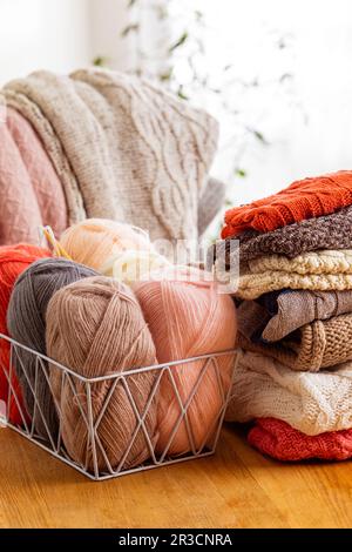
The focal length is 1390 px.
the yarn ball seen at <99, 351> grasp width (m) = 0.087
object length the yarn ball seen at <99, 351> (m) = 0.157
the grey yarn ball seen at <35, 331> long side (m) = 0.149
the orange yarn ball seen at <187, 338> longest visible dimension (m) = 0.154
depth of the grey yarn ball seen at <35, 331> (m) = 1.212
